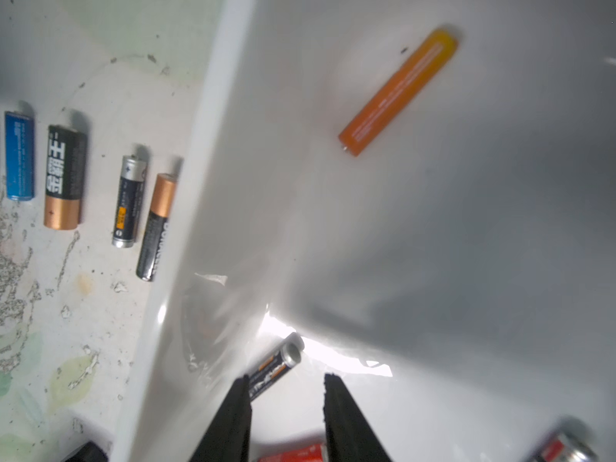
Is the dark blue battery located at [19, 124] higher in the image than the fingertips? Yes.
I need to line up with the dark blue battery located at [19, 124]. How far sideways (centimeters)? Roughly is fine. 14 centimeters to the left to line up with the dark blue battery located at [19, 124].
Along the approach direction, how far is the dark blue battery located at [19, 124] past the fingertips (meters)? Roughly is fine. Something like 0.09 meters.
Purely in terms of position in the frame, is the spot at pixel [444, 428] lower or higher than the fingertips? In the frame, the spot at pixel [444, 428] appears lower than the fingertips.
